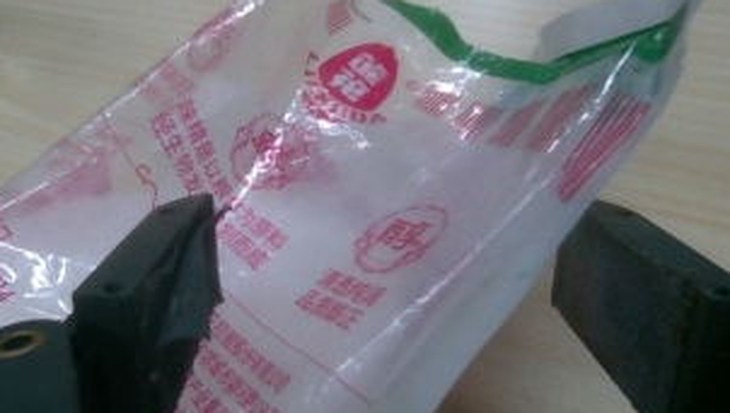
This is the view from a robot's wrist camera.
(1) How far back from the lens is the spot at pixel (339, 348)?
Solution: about 88 mm
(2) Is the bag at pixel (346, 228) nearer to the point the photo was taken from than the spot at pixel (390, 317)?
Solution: nope
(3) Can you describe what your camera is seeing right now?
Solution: I see a clear plastic bag with red Chinese printing and a green strip near its top, between two dark gripper fingers above a light wood-grain surface.
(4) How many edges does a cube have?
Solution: A cube has 12 edges.
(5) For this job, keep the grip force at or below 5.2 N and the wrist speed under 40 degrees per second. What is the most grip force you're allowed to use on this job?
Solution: 5.2 N
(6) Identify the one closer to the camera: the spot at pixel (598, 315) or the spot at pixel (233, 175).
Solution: the spot at pixel (598, 315)
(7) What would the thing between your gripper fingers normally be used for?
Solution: It is normally used for packaging and holding a product.
